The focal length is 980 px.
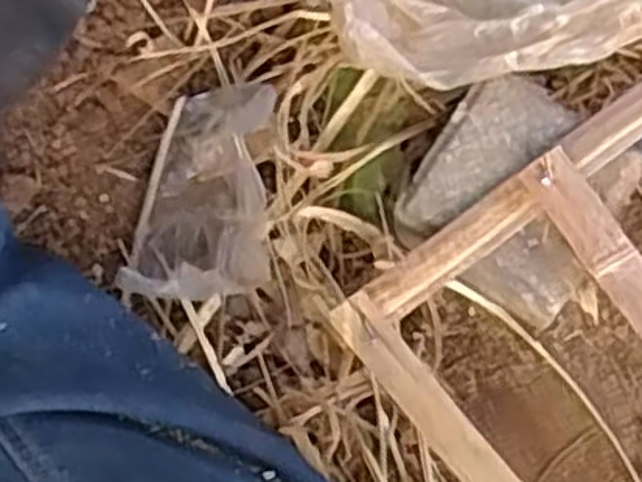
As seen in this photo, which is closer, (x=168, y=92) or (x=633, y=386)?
(x=633, y=386)

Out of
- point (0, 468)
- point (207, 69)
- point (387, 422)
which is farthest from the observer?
point (207, 69)

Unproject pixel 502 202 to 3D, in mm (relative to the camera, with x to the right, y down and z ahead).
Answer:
(91, -19, 483)

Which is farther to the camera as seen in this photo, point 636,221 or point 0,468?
point 636,221

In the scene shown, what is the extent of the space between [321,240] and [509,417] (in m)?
0.144

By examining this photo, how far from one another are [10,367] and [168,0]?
24.3cm

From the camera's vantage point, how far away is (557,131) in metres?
0.498

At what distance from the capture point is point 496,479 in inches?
17.51

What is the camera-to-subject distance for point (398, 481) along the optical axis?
0.505 m

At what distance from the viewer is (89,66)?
0.601 metres

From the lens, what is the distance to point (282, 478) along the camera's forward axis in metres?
0.482

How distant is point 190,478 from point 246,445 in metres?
0.040

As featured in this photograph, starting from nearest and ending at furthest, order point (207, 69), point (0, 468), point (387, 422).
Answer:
point (0, 468) → point (387, 422) → point (207, 69)

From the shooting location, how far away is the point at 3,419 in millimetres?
467

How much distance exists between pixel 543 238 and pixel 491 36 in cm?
11.0

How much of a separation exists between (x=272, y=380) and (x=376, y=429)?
68 mm

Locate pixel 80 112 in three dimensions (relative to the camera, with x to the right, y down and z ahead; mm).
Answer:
(-142, -76, 607)

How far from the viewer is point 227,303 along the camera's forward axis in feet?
1.845

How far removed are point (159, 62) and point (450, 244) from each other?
224 mm

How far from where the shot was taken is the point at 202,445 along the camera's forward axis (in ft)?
1.590

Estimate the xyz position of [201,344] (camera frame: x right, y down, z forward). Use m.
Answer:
(-0.066, 0.058, 0.554)

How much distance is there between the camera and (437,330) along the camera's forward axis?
53.6cm

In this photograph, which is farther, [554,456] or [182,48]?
[182,48]
